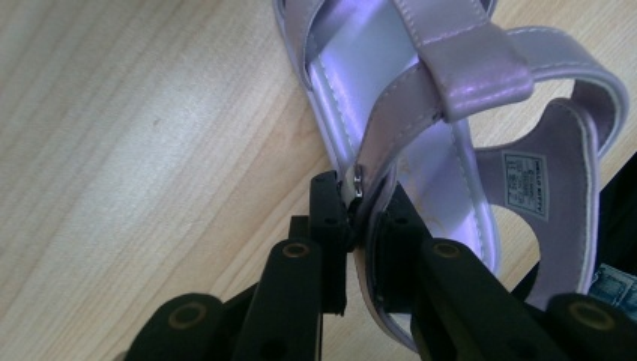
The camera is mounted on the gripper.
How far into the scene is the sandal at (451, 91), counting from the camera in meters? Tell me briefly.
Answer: Estimated at 0.061 meters.
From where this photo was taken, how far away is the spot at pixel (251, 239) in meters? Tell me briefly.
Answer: I'd estimate 0.142 meters.
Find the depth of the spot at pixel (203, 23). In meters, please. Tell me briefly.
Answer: 0.125 meters, roughly.
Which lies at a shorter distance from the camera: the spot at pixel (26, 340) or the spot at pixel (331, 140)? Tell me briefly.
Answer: Going with the spot at pixel (331, 140).
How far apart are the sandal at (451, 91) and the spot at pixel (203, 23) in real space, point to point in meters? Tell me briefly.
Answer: About 0.104 meters, straight-line.
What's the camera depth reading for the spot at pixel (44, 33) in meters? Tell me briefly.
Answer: The camera is 0.121 meters from the spot at pixel (44, 33).
